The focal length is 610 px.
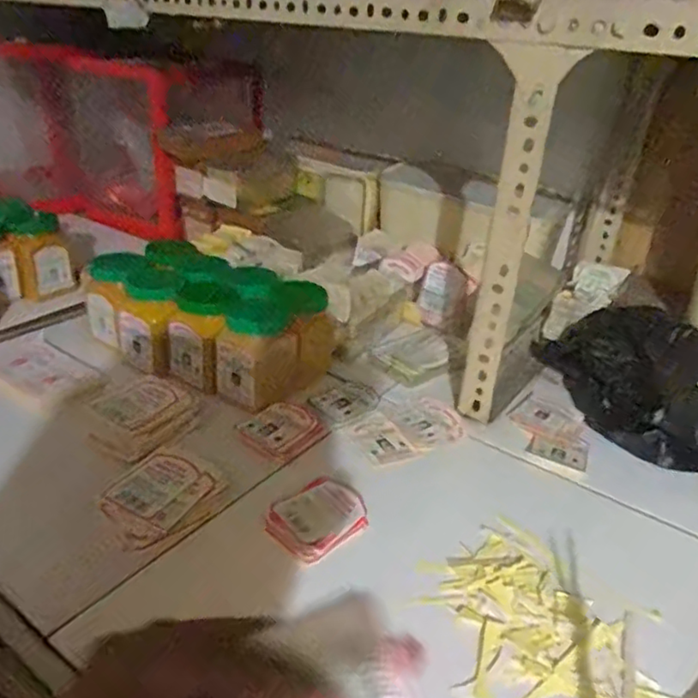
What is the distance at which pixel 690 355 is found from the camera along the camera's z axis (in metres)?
0.643

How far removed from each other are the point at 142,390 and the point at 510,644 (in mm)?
422

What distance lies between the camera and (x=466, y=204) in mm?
877

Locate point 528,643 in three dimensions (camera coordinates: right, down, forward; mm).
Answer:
(124, 203, 419)

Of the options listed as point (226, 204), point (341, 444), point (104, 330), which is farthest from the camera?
point (226, 204)

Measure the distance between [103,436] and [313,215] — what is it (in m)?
0.572

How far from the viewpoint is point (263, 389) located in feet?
2.066

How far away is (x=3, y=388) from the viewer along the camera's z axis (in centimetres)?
62.6

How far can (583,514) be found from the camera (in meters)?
0.765

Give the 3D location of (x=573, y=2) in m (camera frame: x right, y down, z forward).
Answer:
(0.169, -0.262, 0.458)

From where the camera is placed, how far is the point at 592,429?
2.141 ft

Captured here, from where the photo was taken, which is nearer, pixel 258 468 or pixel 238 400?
pixel 258 468

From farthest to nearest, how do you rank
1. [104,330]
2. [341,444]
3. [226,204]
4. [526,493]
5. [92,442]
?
[226,204], [526,493], [104,330], [341,444], [92,442]

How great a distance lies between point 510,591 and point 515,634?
3.5 centimetres

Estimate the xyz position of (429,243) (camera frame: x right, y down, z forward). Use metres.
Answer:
(0.121, -0.159, 0.919)

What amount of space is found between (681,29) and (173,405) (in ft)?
1.759

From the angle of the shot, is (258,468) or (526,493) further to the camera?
(526,493)

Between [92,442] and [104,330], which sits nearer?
[92,442]

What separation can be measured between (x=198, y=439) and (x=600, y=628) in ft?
1.230

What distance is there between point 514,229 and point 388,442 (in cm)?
23.9

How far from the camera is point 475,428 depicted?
0.648 metres

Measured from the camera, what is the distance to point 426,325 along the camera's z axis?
0.823 metres

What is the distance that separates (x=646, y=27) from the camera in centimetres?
43.9
